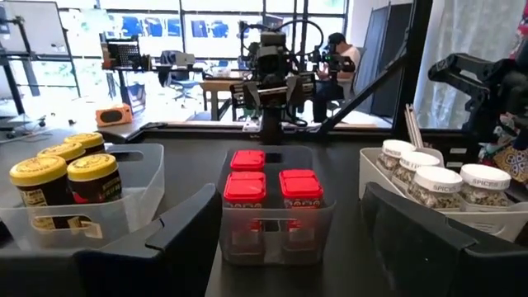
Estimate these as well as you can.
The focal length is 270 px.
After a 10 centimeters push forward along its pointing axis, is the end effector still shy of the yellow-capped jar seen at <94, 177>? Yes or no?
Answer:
yes
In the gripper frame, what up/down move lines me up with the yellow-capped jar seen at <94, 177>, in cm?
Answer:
down: 7.6 centimeters
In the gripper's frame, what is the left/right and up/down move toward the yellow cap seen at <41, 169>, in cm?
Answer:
left: 26.5 centimeters; down: 6.6 centimeters
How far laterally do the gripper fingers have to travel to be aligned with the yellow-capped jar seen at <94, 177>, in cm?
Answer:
left: 20.8 centimeters
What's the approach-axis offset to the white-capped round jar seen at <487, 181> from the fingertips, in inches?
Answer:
6.3 inches
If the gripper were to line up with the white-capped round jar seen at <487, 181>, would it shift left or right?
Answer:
right
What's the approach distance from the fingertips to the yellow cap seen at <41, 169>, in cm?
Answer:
17.6 centimeters
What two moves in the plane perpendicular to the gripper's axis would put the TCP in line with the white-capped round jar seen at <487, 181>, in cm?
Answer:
right: 22.7 centimeters; down: 7.2 centimeters
